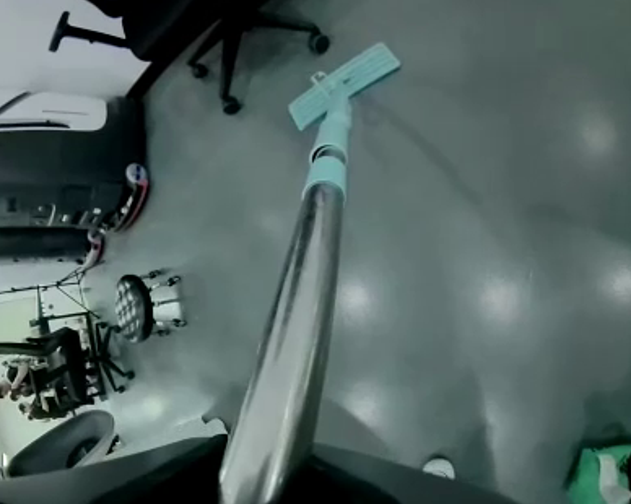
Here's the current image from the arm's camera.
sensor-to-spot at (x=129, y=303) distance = 36.2 inches
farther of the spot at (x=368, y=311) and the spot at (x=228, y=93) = The spot at (x=228, y=93)
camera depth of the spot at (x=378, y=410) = 26.1 inches
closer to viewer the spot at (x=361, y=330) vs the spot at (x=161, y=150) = The spot at (x=361, y=330)
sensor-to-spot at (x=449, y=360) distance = 23.9 inches
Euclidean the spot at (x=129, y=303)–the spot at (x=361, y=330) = 40.4 inches
